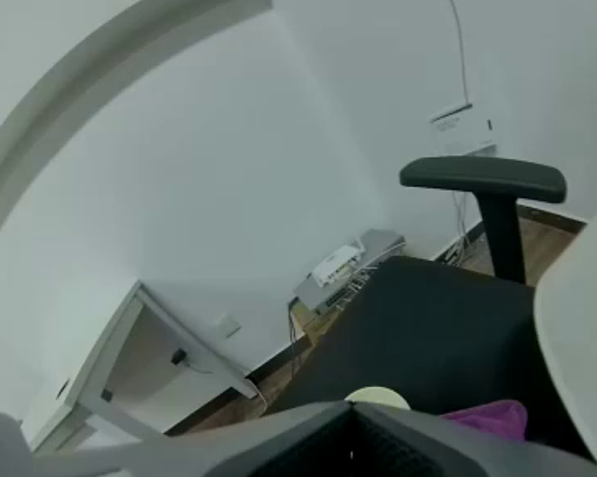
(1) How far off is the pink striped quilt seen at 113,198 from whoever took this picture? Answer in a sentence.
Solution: I don't see the pink striped quilt anywhere in the frame.
